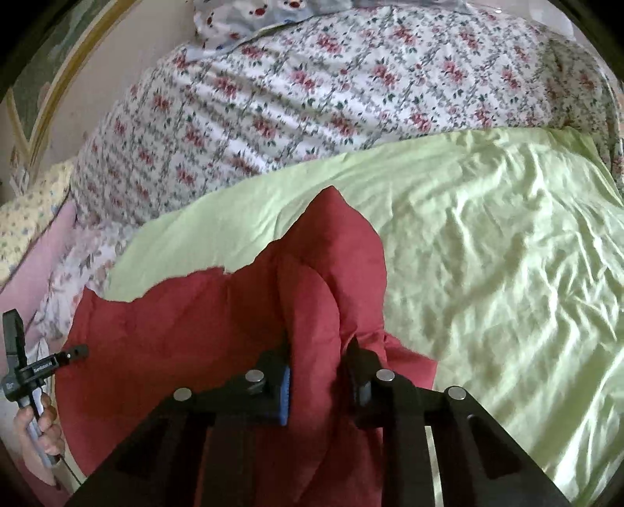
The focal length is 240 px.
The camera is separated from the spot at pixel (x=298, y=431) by 7.3 centimetres.
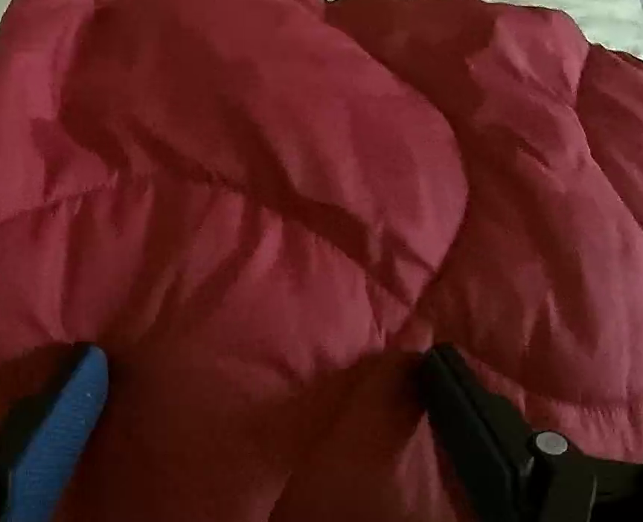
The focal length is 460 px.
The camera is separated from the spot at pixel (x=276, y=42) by 15.5 centimetres.
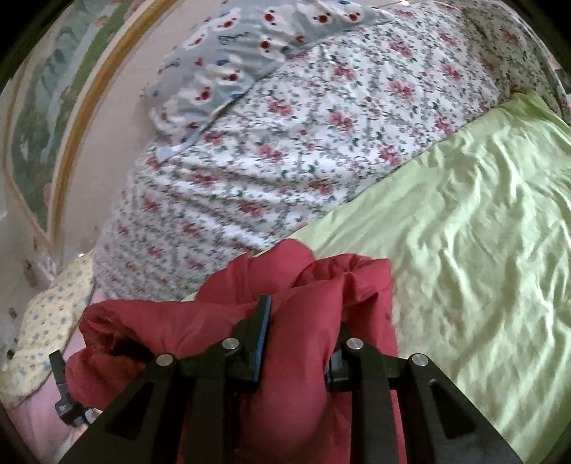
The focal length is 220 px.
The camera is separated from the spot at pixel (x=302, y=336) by 7.9 centimetres.
